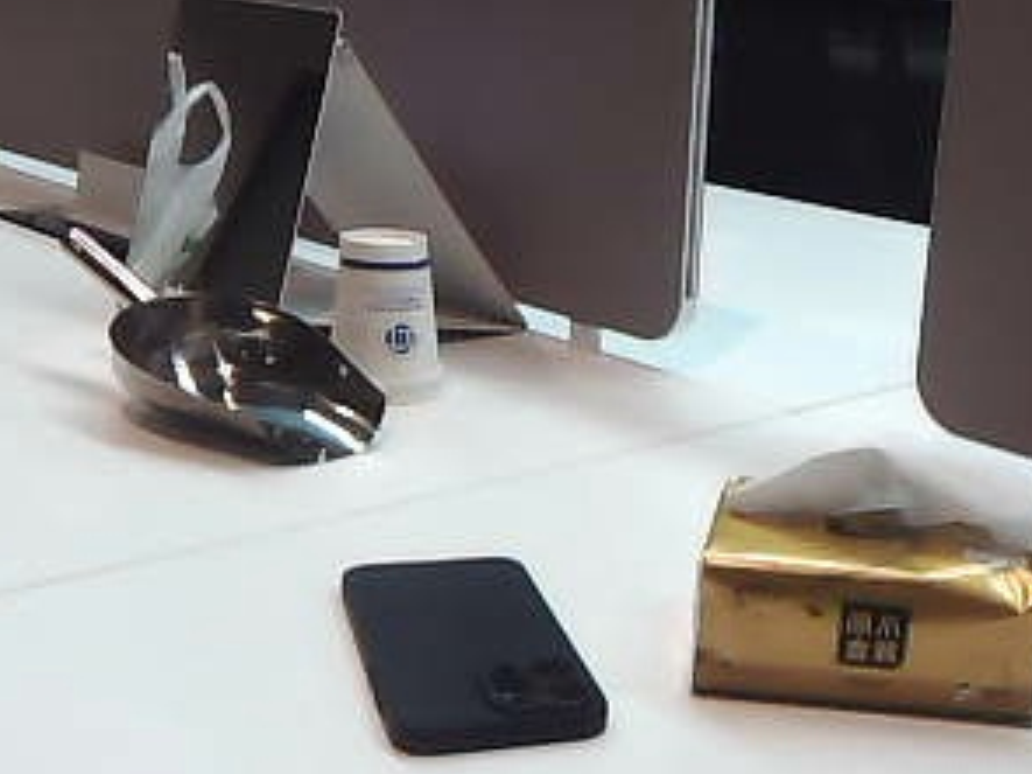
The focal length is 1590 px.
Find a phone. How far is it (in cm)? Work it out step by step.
Pixel: (474, 667)
Edge pixels: (364, 663), (569, 642)
Apparent span = √((569 - 364)² + (663 - 642)²) = 206 px
Physical span ≈ 8.0 cm
Depth = focal length × physical span / apparent span = 1590 × 8.0 / 206 = 61.7 cm
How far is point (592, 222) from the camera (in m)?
1.085
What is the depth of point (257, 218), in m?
1.055
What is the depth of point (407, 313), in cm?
97.2
